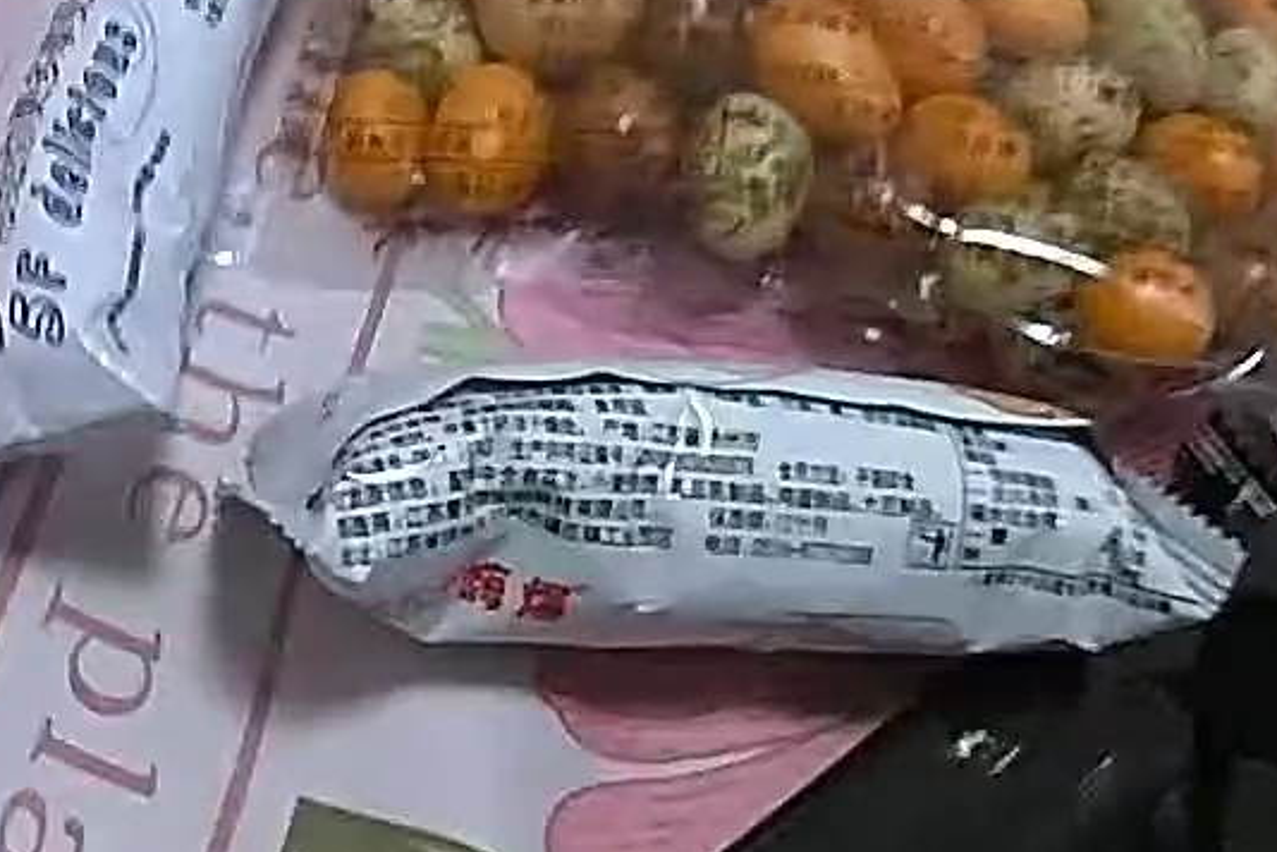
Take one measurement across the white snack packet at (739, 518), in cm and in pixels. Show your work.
True size ≈ 2.8 cm
Edge pixels: (737, 648), (743, 368)
Size in the image = √((743 − 737)² + (648 − 368)²) = 280 px
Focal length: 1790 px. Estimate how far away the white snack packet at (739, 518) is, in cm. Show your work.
Depth = focal length × true size / size in the image = 1790 × 2.8 / 280 = 17.9 cm
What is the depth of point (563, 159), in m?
0.213
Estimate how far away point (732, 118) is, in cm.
20.8
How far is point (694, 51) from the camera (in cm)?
21.0
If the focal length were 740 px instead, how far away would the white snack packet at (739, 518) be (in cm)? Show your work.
Depth = focal length × true size / size in the image = 740 × 2.8 / 280 = 7.4 cm
